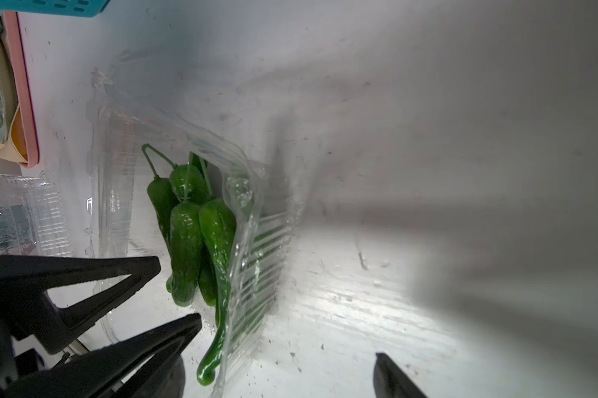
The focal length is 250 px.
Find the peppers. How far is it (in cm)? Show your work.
Pixel: (190, 242)
Edge pixels: (169, 253), (202, 253)
Apparent size = 202 − 169 = 33 px
Physical size ≈ 2.0 cm
Distance = focal length × physical size ÷ apparent size = 250 × 2.0 ÷ 33 = 15.2 cm
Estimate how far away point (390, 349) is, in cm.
12.6
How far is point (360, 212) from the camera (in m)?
0.12
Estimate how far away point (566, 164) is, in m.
0.08
